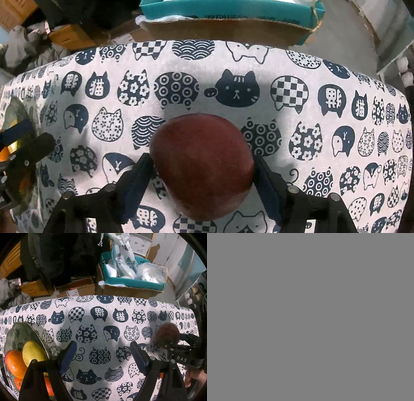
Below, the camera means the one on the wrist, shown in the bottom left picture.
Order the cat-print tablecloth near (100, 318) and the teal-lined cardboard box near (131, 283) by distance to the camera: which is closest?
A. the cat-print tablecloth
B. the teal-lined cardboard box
A. the cat-print tablecloth
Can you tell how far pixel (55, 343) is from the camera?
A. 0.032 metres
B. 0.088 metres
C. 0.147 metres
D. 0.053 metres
C. 0.147 metres
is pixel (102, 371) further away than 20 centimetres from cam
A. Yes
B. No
B. No
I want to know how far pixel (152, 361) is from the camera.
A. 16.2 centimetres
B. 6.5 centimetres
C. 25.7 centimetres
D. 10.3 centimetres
B. 6.5 centimetres
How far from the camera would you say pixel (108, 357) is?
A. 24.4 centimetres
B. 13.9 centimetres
B. 13.9 centimetres
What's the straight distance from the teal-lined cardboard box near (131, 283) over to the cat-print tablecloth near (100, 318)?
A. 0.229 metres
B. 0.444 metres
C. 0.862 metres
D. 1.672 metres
A. 0.229 metres
